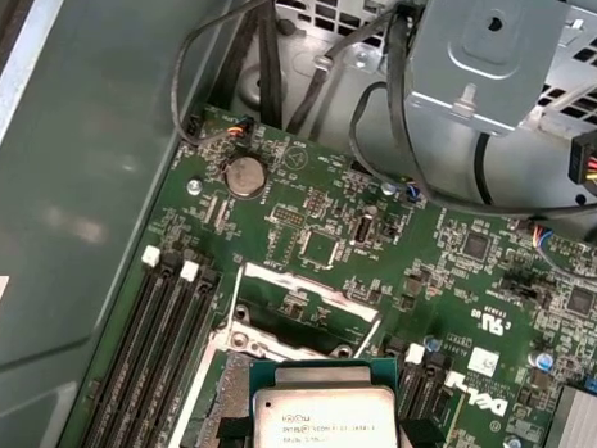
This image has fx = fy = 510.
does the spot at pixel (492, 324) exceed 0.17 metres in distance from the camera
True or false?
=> True
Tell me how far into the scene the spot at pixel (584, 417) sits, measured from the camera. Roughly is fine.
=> 0.24 metres
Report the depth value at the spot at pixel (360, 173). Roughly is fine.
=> 0.27 metres
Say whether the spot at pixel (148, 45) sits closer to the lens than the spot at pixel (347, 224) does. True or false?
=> True
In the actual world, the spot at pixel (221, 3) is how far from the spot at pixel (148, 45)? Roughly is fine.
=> 0.08 metres
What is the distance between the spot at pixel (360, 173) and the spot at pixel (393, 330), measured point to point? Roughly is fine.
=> 0.08 metres
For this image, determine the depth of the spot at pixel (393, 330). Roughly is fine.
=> 0.26 metres
